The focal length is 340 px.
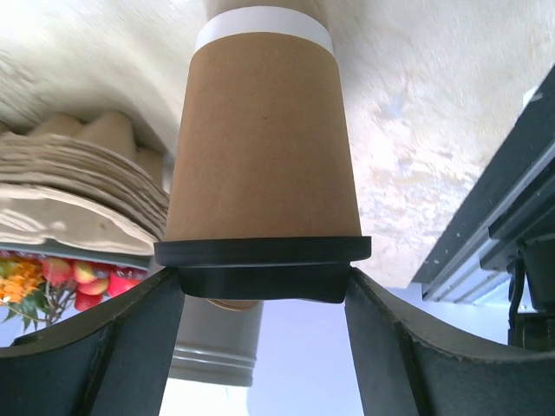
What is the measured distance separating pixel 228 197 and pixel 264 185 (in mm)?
12

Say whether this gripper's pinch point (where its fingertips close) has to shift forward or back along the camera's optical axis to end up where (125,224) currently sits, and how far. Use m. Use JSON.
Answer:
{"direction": "forward", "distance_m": 0.052}

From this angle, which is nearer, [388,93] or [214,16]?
[214,16]

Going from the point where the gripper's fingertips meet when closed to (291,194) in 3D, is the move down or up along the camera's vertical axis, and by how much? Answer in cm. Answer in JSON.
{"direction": "up", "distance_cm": 3.0}

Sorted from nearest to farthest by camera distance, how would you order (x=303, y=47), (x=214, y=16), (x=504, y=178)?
(x=303, y=47) → (x=214, y=16) → (x=504, y=178)

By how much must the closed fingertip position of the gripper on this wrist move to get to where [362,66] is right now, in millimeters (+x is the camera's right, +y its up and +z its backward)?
(48, 97, -21)

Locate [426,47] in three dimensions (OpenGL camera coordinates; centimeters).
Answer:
(6.6, 7.6, -15.5)

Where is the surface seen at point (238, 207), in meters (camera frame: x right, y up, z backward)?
(-0.014, 0.001, -0.108)

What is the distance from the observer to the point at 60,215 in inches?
9.90

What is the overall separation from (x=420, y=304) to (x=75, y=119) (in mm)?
542

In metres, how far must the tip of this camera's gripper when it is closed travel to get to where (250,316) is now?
0.129

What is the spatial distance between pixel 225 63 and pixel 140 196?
115mm

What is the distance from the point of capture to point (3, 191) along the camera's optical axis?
0.181m

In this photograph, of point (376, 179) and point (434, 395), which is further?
point (376, 179)

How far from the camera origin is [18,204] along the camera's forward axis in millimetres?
223

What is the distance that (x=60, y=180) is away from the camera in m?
0.176

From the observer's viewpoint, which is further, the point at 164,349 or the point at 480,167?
the point at 480,167

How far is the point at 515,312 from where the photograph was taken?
10.34 inches

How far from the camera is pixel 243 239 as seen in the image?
0.339ft

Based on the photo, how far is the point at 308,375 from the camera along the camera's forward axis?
1.755 ft

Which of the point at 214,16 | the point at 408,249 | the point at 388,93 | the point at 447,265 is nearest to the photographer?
the point at 214,16

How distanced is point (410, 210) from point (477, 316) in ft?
1.160

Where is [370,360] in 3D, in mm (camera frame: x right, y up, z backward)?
(26, -45, -101)

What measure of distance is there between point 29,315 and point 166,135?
19.31 inches

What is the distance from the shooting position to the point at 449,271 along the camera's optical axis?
1.471 ft

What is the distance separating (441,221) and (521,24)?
0.201 metres

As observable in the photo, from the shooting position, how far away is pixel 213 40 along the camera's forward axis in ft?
0.437
